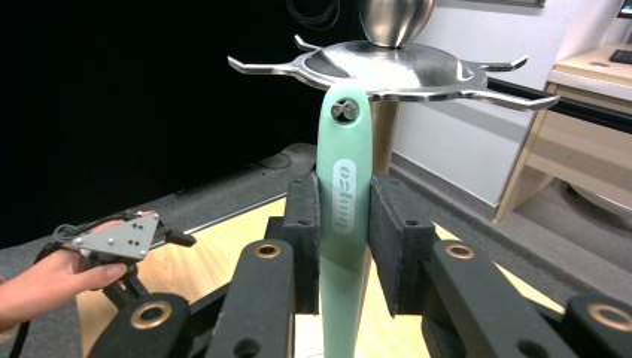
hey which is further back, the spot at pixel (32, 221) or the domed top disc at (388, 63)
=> The spot at pixel (32, 221)
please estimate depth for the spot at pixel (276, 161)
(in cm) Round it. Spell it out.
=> One hundred ninety-three centimetres
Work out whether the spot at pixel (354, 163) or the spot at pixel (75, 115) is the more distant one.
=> The spot at pixel (75, 115)
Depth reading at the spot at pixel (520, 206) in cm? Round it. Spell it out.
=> One hundred sixty-six centimetres
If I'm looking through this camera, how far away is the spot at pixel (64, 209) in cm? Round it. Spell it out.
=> One hundred thirty centimetres
